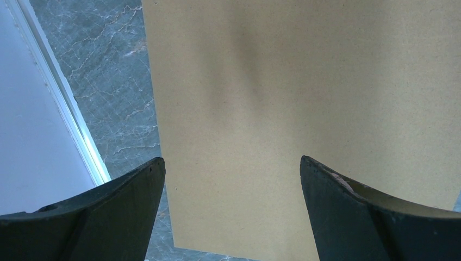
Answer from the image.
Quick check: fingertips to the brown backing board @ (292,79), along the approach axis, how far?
Approximately 9.2 cm.
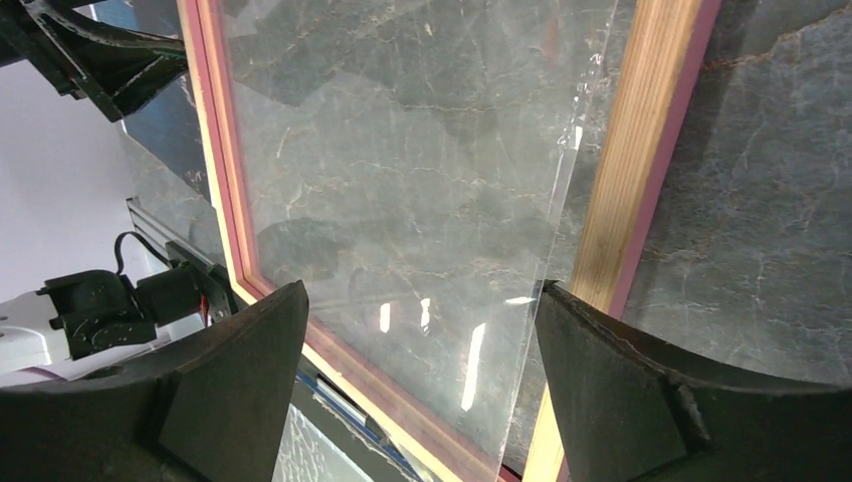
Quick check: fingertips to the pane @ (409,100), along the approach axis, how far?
Approximately 10.2 cm.
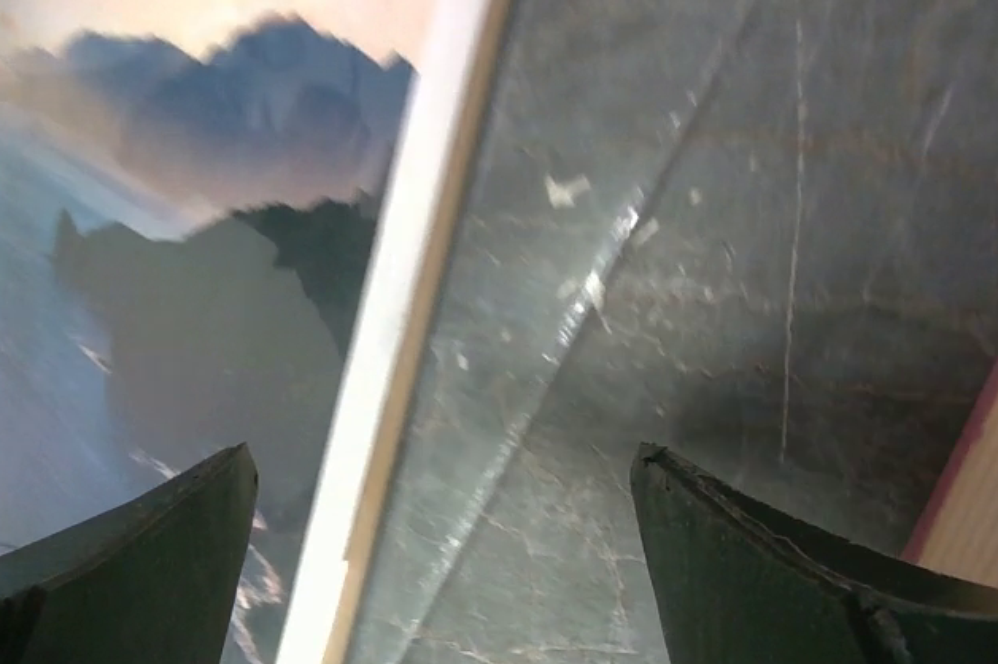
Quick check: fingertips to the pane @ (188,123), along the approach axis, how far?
Approximately 13.7 cm.
